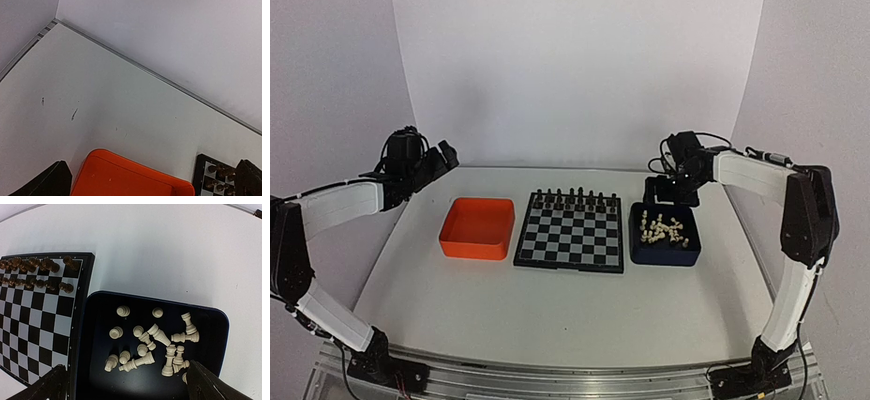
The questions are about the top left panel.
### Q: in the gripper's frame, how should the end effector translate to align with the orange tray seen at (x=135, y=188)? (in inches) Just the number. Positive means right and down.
[-1.2, 8.4]

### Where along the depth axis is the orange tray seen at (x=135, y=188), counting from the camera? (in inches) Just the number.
11.7

